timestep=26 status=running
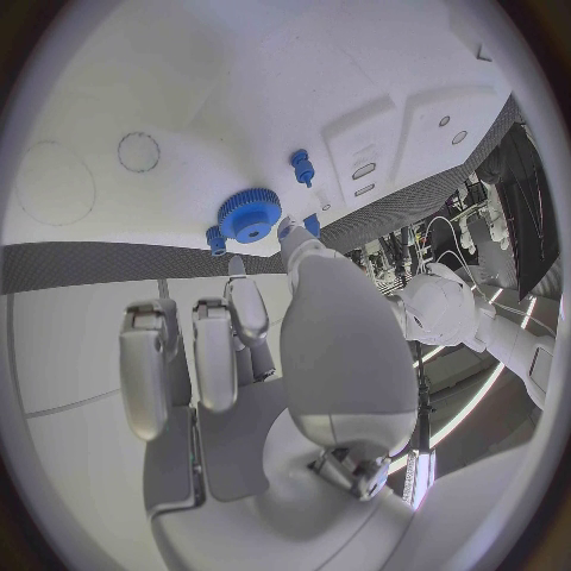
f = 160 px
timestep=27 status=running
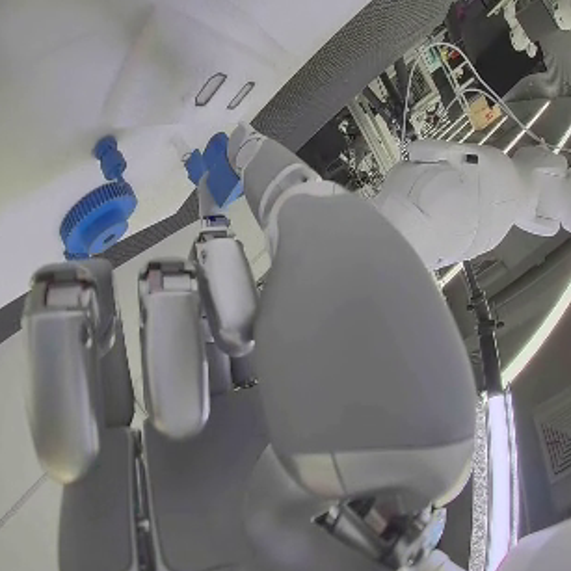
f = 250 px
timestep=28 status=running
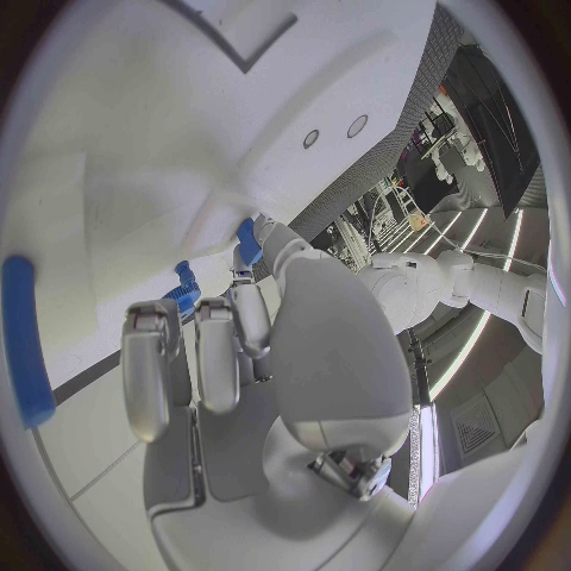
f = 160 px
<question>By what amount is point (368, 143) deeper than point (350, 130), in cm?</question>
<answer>The offset in depth of point (368, 143) relative to point (350, 130) is 3.8 cm.</answer>
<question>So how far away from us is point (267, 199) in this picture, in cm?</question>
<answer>The camera depth at point (267, 199) is 13.3 cm.</answer>
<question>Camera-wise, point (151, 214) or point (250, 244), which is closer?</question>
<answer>Of point (151, 214) and point (250, 244), the camera is closer to point (151, 214).</answer>
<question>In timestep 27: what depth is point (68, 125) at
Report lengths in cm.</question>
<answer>The z-distance from the camera to point (68, 125) is 7.5 cm.</answer>
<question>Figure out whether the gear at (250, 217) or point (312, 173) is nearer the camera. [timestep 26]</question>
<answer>From the camera's viewpoint, the closer of point (312, 173) and the gear at (250, 217) is point (312, 173).</answer>
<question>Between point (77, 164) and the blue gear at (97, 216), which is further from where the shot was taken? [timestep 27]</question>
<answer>Out of the blue gear at (97, 216) and point (77, 164), the one further from the camera is the blue gear at (97, 216).</answer>
